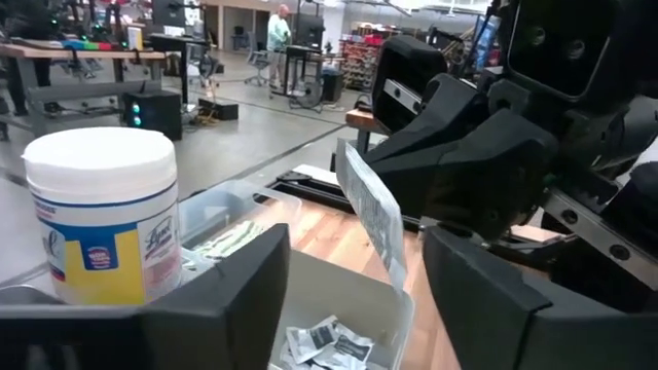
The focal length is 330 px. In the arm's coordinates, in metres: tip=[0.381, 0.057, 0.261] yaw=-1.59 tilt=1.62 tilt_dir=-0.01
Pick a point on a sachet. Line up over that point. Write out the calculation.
Sachet: at (372, 210)
Where the gripper would land: (361, 245)
Error right in the picture ≈ 0.001 m
Error up in the picture ≈ 0.001 m
Picture right, in the arm's axes = (cos(yaw), sin(yaw)) = (cos(-1.59), sin(-1.59)) = (-0.019, -1.000)
Picture up, in the arm's axes = (-sin(yaw), cos(yaw)) = (1.000, -0.019)
Move = error right × picture right + error up × picture up = 0.001 × (-0.019, -1.000) + 0.001 × (1.000, -0.019) = (0.001, -0.001) m
Goal = tip + move = (0.381, 0.057) + (0.001, -0.001) = (0.382, 0.056) m
Distance to move = √(0.001² + (-0.001)²) = 0.001 m
Lined up before the move (within 0.02 m)? 0.001 < 0.02, so yes
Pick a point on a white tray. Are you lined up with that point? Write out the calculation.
White tray: at (339, 307)
Where the gripper would land: (361, 245)
Error right in the picture ≈ 0.031 m, after correcting for the viewing angle (in raw pixels, the point is left of the landing spot)
Error up in the picture ≈ 0.227 m, after correcting for the viewing angle (in raw pixels, the point is below the landing spot)
Picture right, in the arm's axes = (cos(yaw), sin(yaw)) = (cos(-1.59), sin(-1.59)) = (-0.019, -1.000)
Picture up, in the arm's axes = (-sin(yaw), cos(yaw)) = (1.000, -0.019)
Move = error right × picture right + error up × picture up = 0.031 × (-0.019, -1.000) + 0.227 × (1.000, -0.019) = (0.226, -0.035) m
Goal = tip + move = (0.381, 0.057) + (0.226, -0.035) = (0.607, 0.022) m
Distance to move = √(0.226² + (-0.035)²) = 0.229 m
Lined up (within 0.02 m)? 0.229 ≥ 0.02, so no
